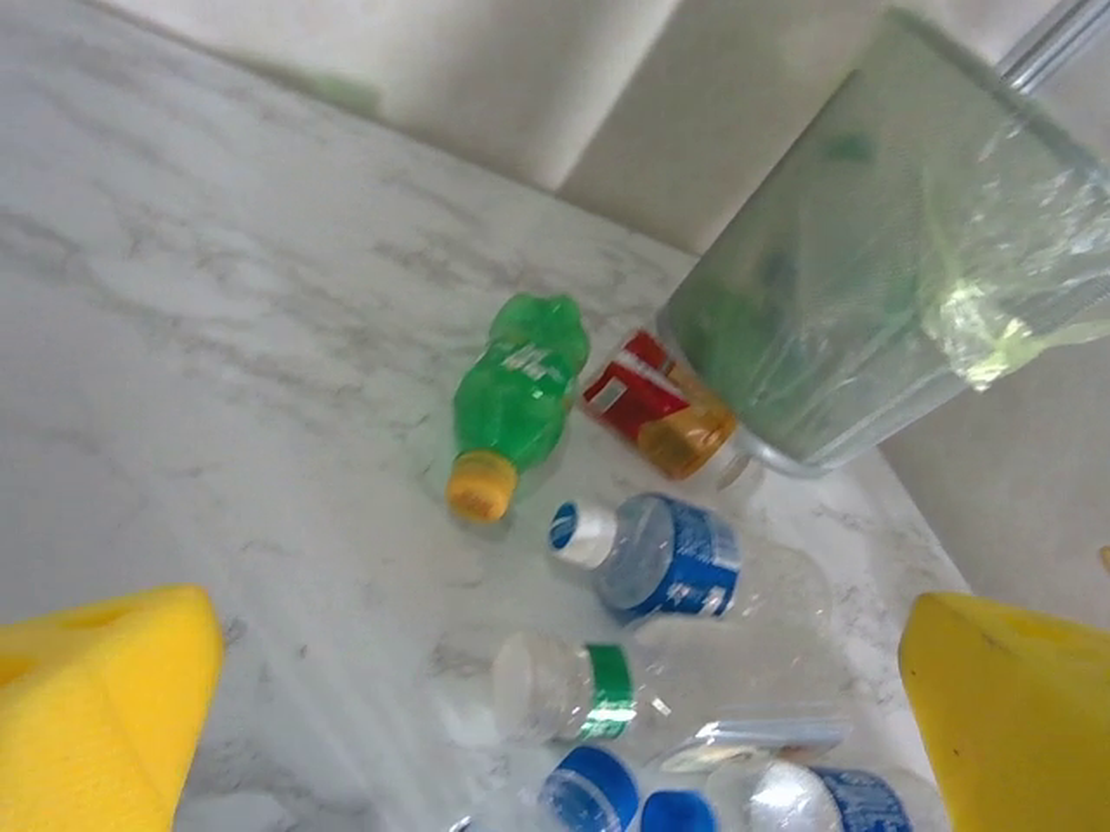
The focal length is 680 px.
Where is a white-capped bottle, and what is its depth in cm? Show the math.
Position in the image: (696, 694)
Endpoints: (670, 616), (670, 770)
Size in pixels = 770 - 616 = 154 px
Real size ≈ 6.4 cm
Distance from the camera = focal length × real size / size in pixels = 680 × 6.4 / 154 = 28.3 cm
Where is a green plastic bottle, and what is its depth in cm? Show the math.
Position in the image: (514, 394)
Endpoints: (457, 388), (564, 423)
Size in pixels = √((564 - 457)² + (423 - 388)²) = 113 px
Real size ≈ 5.8 cm
Distance from the camera = focal length × real size / size in pixels = 680 × 5.8 / 113 = 34.9 cm
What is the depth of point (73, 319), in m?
0.29
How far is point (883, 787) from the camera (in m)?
0.30
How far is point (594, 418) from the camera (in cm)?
45.7
